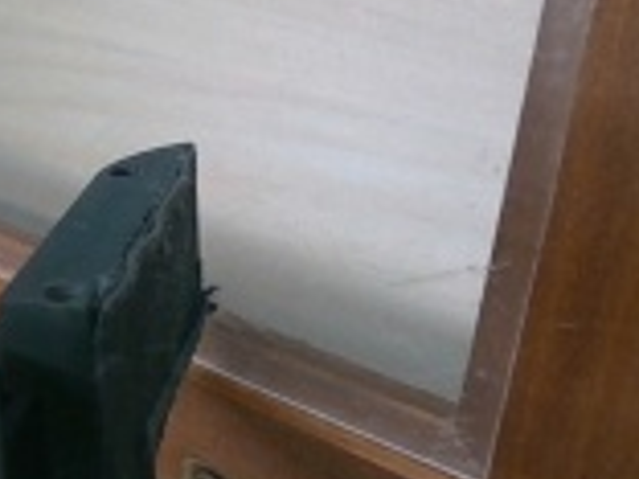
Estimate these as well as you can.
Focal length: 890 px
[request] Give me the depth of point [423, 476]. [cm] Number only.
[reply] 8.9
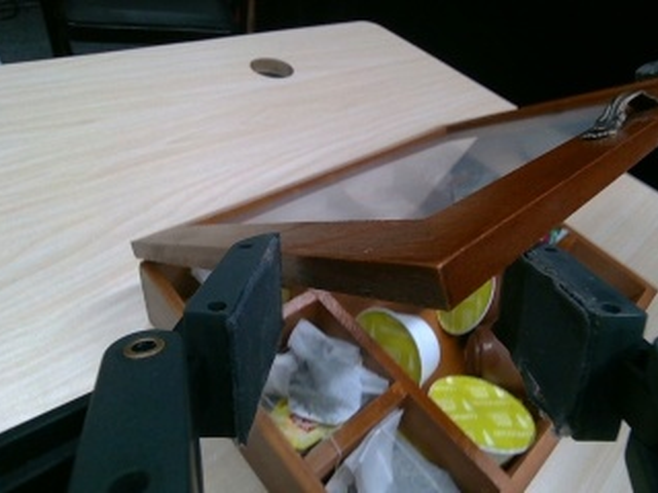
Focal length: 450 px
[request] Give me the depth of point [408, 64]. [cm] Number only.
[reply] 59.5
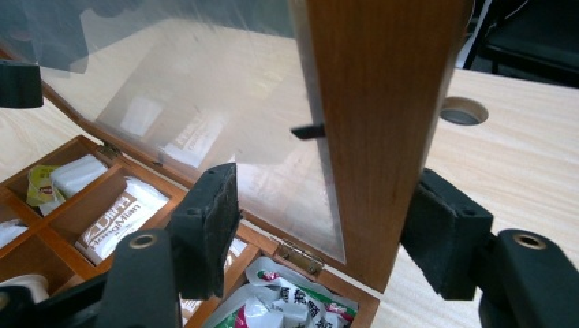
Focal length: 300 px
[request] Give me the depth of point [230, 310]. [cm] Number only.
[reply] 14.2
